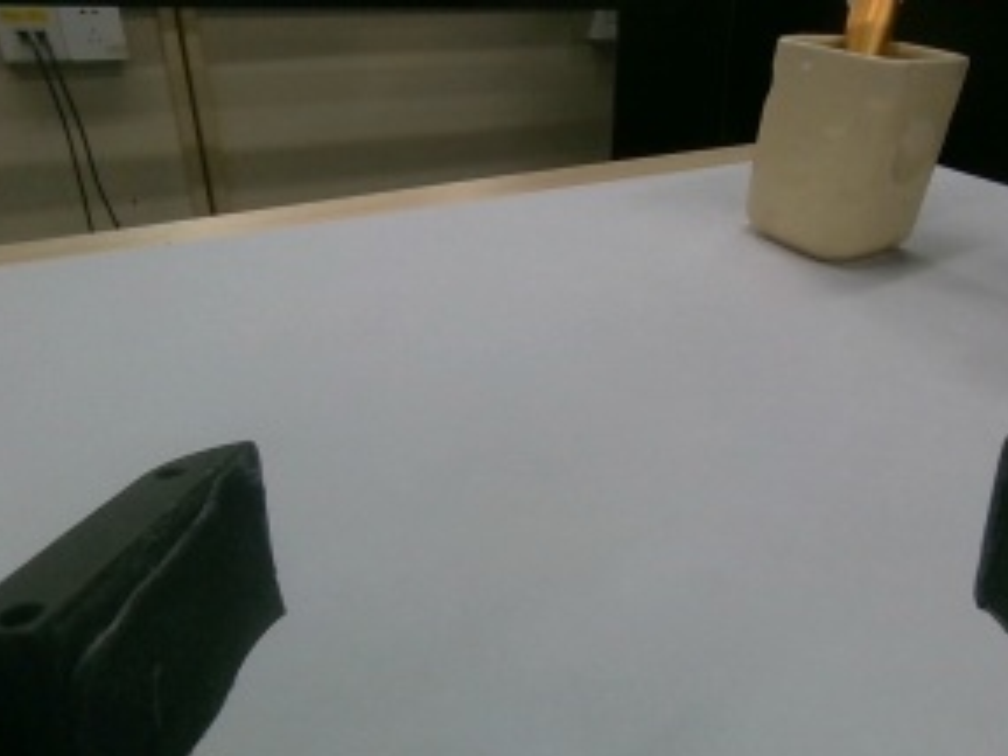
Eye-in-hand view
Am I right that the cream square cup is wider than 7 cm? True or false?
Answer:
True
